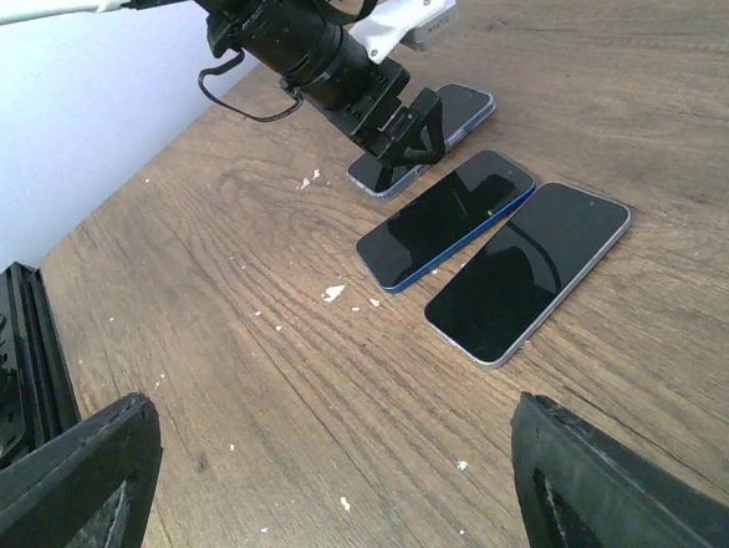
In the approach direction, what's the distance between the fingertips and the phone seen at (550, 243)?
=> For the fingertips to be even with the phone seen at (550, 243), the arm must advance 0.238 metres.
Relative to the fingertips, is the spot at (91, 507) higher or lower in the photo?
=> In the photo, the spot at (91, 507) appears lower than the fingertips.
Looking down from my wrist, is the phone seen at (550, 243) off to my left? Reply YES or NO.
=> NO
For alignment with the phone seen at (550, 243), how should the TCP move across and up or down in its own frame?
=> The sideways and vertical offset from the gripper's axis to the phone seen at (550, 243) is 0.150 metres to the right and 0.068 metres down.
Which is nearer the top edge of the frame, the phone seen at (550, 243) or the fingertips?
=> The phone seen at (550, 243) is nearer the top of the frame than the fingertips.
